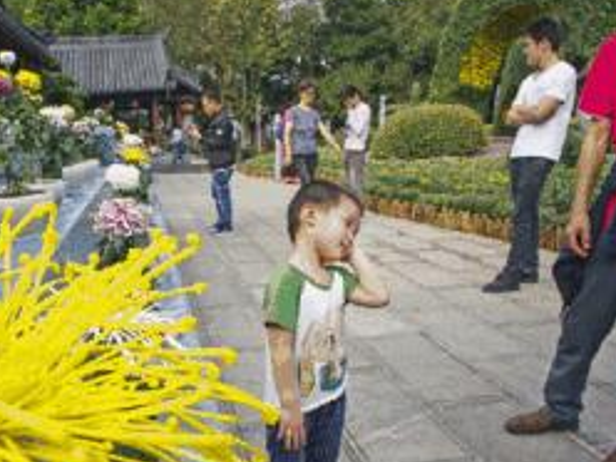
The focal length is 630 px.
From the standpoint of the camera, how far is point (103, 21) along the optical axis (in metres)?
37.7

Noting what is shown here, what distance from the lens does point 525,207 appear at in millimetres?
5719

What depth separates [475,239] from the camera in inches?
330

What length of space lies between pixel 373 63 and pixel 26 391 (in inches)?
1691

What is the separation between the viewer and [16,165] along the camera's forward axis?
501 centimetres

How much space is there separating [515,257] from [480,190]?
3.96 m

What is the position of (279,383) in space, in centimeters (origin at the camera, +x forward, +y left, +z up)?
(189, 10, -47)

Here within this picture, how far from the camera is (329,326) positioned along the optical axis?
6.73 feet

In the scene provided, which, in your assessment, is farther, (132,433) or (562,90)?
(562,90)

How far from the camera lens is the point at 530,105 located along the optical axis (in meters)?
5.25

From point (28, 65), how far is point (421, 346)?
1504 centimetres

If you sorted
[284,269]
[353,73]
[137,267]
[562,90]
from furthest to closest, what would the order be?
[353,73] → [562,90] → [284,269] → [137,267]

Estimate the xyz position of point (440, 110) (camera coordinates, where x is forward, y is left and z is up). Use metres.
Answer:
(17.95, -3.35, 3.12)

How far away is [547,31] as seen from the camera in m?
5.07

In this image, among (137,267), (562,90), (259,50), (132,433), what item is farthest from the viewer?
(259,50)

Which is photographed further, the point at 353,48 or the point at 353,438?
the point at 353,48

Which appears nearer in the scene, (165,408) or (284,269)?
(165,408)

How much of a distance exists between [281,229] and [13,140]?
4.32 m

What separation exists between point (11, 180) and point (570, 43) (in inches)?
681

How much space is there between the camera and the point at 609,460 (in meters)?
2.77

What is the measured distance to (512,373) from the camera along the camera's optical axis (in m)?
3.98

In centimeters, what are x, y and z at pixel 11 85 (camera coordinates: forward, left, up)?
(543, 269, 129)

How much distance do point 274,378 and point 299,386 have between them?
148 millimetres
